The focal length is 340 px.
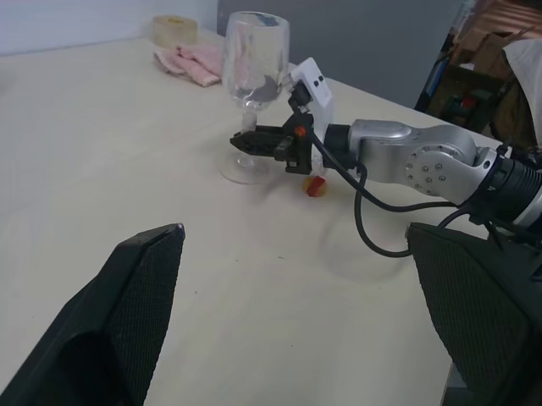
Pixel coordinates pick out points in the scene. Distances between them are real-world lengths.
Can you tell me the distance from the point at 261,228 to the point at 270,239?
1.8cm

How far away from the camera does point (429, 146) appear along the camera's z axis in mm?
306

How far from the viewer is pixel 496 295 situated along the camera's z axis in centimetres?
6.5

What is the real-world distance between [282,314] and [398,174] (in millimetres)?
181

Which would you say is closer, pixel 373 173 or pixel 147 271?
pixel 147 271

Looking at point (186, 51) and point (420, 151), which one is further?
point (186, 51)

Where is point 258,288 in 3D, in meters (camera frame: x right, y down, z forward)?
(-0.010, 0.077, 0.307)

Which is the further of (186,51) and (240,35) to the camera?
(186,51)

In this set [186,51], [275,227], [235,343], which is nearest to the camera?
[235,343]

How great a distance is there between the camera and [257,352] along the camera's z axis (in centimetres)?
26.2

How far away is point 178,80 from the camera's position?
637 millimetres

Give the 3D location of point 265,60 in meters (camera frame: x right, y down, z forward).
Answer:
(-0.005, -0.142, 0.326)

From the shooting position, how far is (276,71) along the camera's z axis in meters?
0.334

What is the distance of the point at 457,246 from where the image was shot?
0.079 metres

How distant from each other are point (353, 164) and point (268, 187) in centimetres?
11.4

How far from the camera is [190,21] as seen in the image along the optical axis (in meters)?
0.749

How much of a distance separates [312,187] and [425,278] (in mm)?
320

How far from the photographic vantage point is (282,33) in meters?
0.321

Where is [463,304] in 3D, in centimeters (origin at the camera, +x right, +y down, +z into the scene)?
(4.4, 2.3, 7.5)

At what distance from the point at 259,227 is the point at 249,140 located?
0.098m

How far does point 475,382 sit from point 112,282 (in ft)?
0.260

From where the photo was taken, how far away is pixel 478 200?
0.308m

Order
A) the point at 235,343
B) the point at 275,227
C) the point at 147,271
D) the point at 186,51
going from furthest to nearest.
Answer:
the point at 186,51 → the point at 275,227 → the point at 235,343 → the point at 147,271
